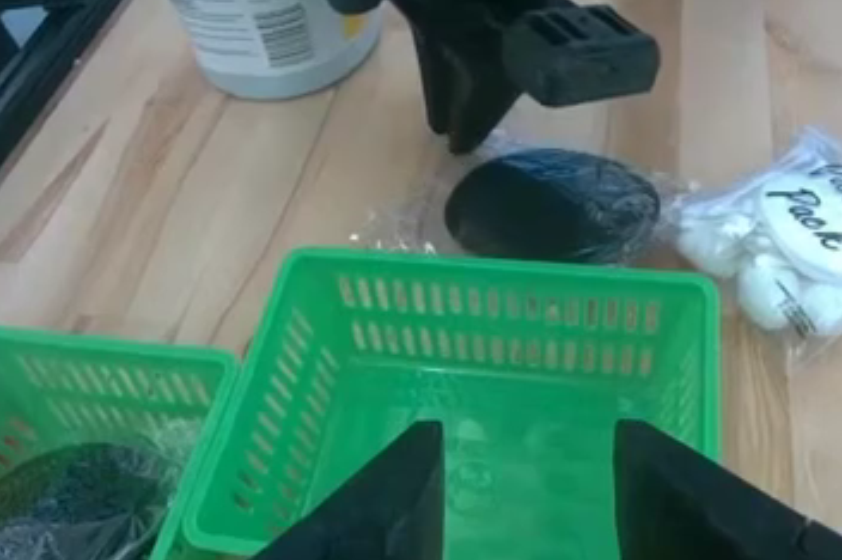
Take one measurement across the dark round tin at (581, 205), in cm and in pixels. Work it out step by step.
Physical span ≈ 9.7 cm
Edge pixels: (446, 205), (661, 205)
Span in pixels = 661 - 446 = 215 px
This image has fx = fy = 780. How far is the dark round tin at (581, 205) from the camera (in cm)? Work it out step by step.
Depth = focal length × physical span / span in pixels = 780 × 9.7 / 215 = 35.2 cm
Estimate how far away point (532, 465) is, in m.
0.286
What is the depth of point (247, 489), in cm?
25.1
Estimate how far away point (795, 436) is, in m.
0.282
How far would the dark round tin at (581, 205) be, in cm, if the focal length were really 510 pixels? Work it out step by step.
Depth = focal length × physical span / span in pixels = 510 × 9.7 / 215 = 23.0 cm
